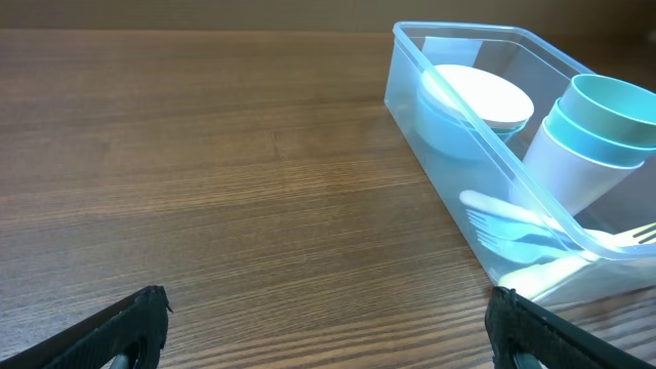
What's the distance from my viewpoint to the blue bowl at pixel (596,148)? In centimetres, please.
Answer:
About 24.1 centimeters
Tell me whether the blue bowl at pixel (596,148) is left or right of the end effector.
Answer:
Right
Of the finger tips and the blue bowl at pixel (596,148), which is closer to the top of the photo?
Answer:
The blue bowl at pixel (596,148)
